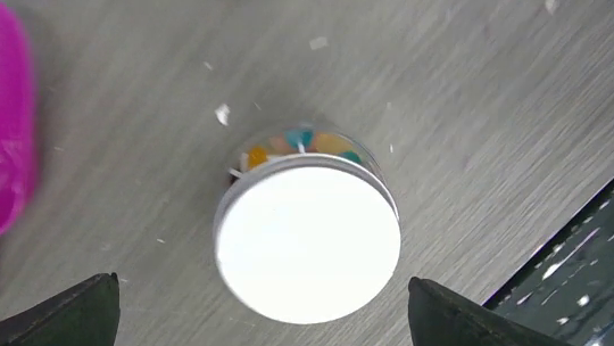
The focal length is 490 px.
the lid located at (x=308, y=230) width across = 0.080 metres.
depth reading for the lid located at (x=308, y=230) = 0.212 metres.
